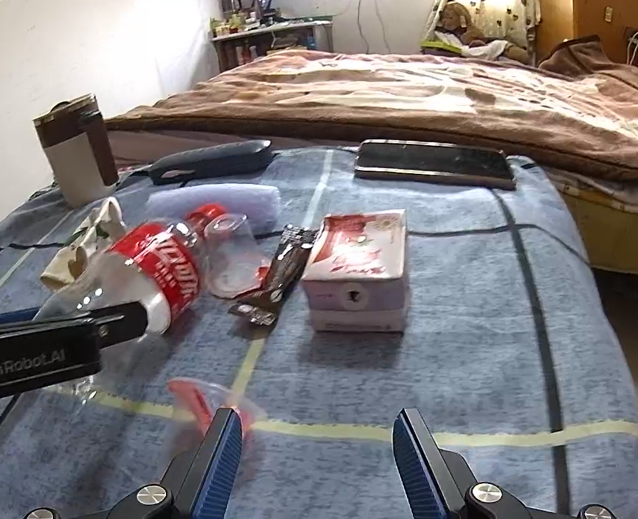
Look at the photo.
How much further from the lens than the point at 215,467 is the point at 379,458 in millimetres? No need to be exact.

60

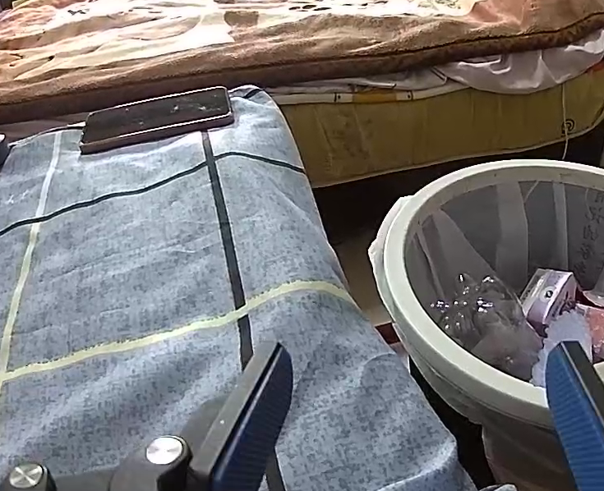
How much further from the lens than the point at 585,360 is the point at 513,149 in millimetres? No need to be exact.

837

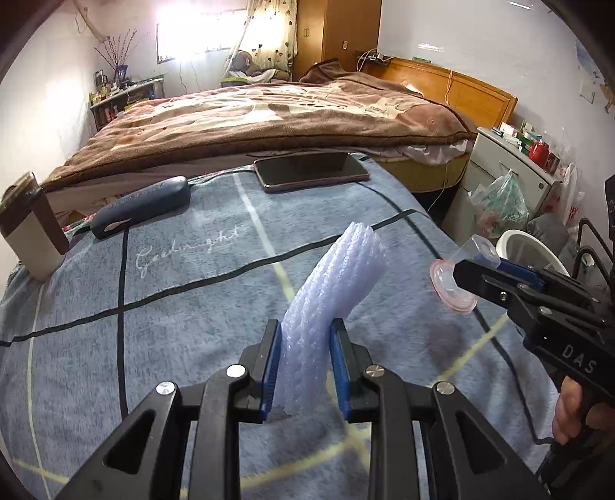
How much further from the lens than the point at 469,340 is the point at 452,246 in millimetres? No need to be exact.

64

